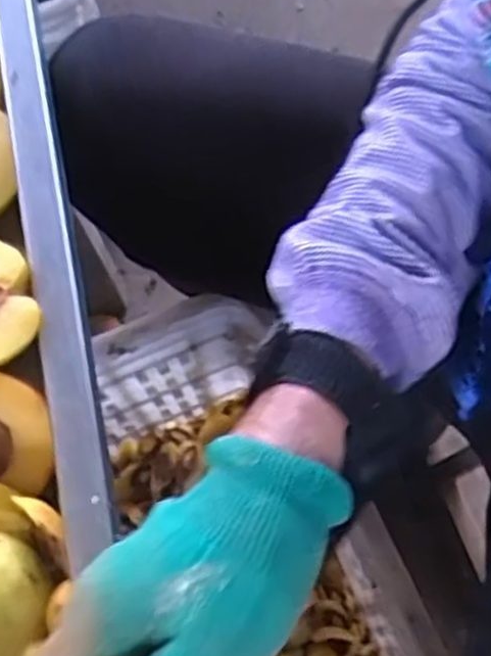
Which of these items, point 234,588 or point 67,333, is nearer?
point 234,588

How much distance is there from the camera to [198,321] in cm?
57.9

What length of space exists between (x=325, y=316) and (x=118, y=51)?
0.841 feet

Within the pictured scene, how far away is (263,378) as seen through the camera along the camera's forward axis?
291mm

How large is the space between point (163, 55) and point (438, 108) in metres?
0.209

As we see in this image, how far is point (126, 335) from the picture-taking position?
1.877 feet

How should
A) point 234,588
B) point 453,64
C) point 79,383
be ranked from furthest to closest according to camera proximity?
1. point 79,383
2. point 453,64
3. point 234,588

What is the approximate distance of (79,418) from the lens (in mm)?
369

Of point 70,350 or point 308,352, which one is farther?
point 70,350

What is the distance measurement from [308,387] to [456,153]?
0.376 ft

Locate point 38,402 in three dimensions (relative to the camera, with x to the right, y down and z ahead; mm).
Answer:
(-96, 34, 382)

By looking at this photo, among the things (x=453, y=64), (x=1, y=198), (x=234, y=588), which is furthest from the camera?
(x=1, y=198)

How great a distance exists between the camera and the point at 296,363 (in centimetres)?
28.3

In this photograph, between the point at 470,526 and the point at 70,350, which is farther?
the point at 470,526

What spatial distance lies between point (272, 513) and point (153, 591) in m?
0.043

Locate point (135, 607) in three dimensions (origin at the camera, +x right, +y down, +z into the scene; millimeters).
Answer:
(-34, 87, 253)

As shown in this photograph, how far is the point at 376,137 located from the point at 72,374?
171 mm

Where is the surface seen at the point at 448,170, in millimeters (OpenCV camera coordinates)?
(79, -61, 317)

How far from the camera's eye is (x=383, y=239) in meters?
0.297

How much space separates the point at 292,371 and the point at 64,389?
13.5cm

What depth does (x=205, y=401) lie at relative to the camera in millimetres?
748

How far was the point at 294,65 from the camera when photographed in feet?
1.607

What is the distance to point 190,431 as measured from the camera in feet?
2.487
